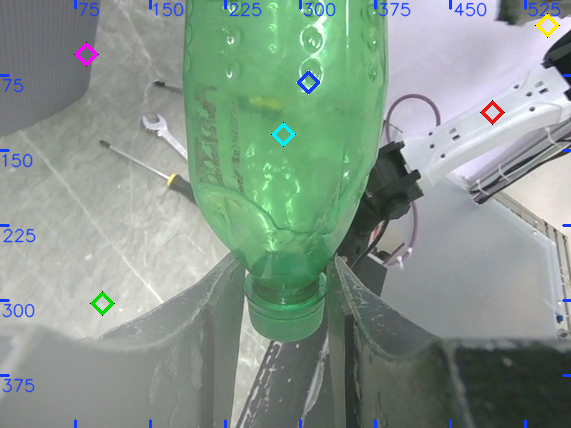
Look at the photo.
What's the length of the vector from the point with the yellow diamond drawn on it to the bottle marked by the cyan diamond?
The straight-line distance between the point with the yellow diamond drawn on it and the bottle marked by the cyan diamond is 26.7 in.
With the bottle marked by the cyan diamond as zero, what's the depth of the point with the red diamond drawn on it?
The offset in depth of the point with the red diamond drawn on it relative to the bottle marked by the cyan diamond is 13.5 in.
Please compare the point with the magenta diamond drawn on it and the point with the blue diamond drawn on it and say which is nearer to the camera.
Looking at the point with the magenta diamond drawn on it and the point with the blue diamond drawn on it, what sits nearer the lens is the point with the blue diamond drawn on it.
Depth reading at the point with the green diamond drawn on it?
Looking through the camera, the point with the green diamond drawn on it is about 15.9 in away.
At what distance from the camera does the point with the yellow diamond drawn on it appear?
Judging by eye, the point with the yellow diamond drawn on it is 22.5 in from the camera.
